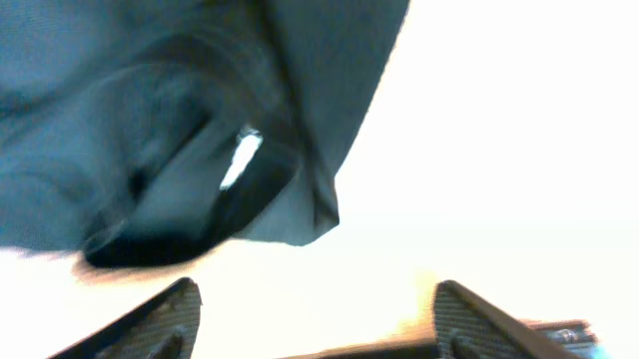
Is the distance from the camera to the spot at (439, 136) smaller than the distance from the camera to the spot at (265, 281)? yes
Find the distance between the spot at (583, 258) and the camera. 238 mm
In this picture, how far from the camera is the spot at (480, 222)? 213 mm
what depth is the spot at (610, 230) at 220 mm
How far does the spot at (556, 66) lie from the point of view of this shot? 150 mm
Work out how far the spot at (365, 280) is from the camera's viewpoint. 249 mm
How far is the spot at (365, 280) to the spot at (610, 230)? 172 mm
